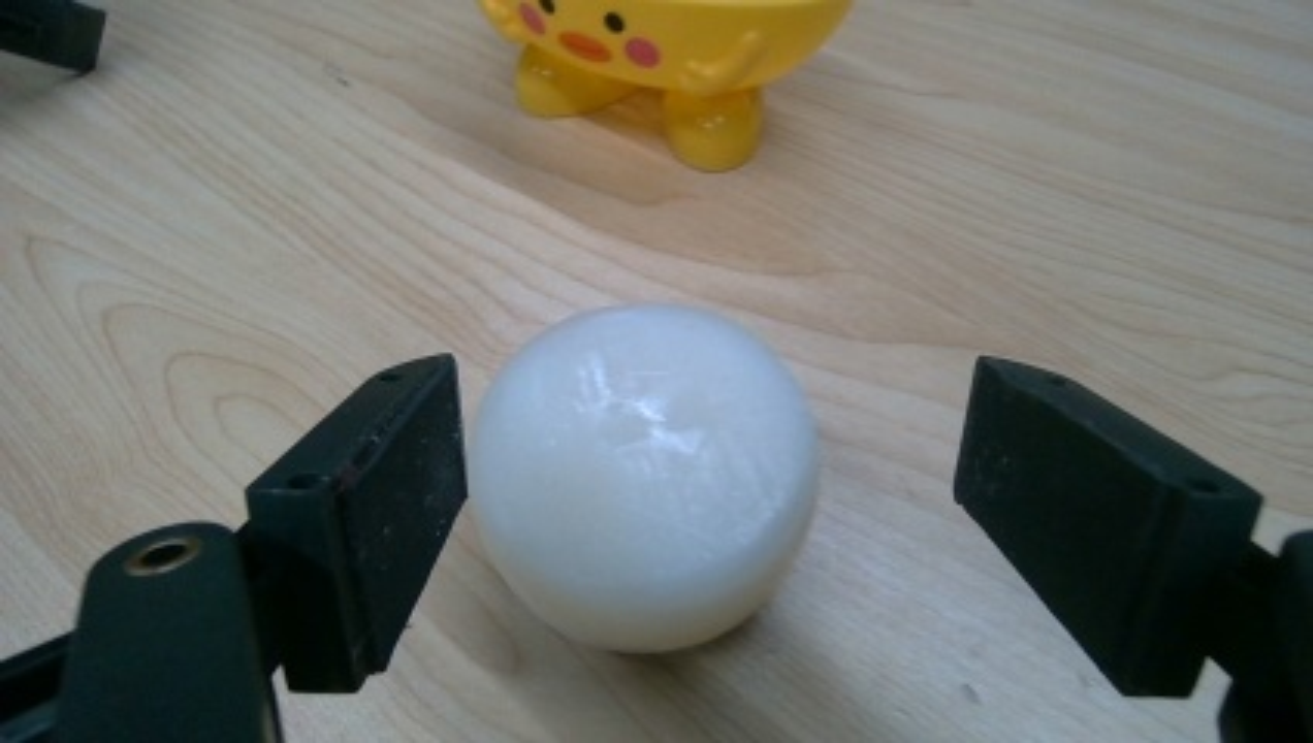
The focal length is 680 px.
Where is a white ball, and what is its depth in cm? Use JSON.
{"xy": [642, 472], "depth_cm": 11.4}
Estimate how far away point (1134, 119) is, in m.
0.23
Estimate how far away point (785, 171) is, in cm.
21.3
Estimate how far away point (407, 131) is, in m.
0.23
